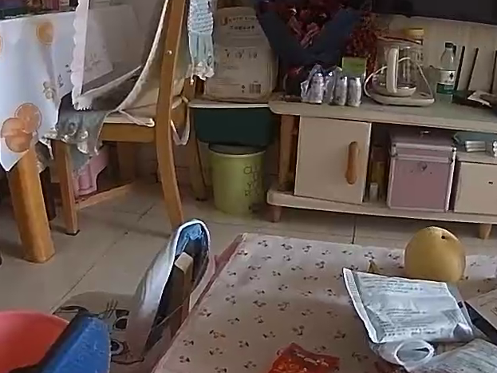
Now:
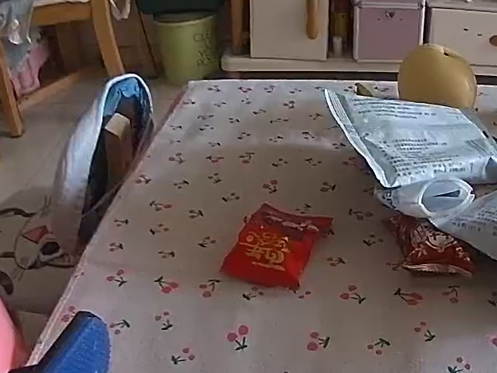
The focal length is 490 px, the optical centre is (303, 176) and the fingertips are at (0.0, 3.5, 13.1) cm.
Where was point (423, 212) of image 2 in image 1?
[398, 361]
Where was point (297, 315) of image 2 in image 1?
out of view
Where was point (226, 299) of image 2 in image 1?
out of view
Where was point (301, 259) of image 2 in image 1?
out of view
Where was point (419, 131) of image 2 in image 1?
[407, 302]
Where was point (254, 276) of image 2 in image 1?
out of view
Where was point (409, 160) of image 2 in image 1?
[395, 325]
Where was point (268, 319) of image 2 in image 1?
out of view
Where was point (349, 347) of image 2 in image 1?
out of view
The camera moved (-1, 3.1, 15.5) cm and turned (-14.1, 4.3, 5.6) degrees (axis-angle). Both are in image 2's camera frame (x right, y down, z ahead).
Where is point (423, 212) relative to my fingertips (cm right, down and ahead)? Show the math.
Same point in image 1: (398, 361)
Lens distortion: too large to triangulate
Depth ≈ 28.6 cm
Right of the camera = (x - centre x) * depth / focal length = (423 - 303) * 28.6 / 490 = 7.0 cm
Down from the camera = (y - centre y) * depth / focal length = (212 - 176) * 28.6 / 490 = 2.1 cm
Offset = (right, down, depth) - fingertips = (7.0, 2.1, 28.6) - (0.0, 3.5, 13.1) = (7.0, -1.4, 15.5) cm
Between the fingers? no
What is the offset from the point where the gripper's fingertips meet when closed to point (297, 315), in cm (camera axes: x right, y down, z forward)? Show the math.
Same point in image 1: out of view, so can't triangulate
Depth ≈ 28.4 cm
Right of the camera ≈ -0.4 cm
Down from the camera ≈ 8.3 cm
Offset = (right, down, depth) - fingertips = (-0.4, 8.3, 28.4) - (0.0, 3.5, 13.1) = (-0.4, 4.8, 15.3) cm
Between the fingers? no
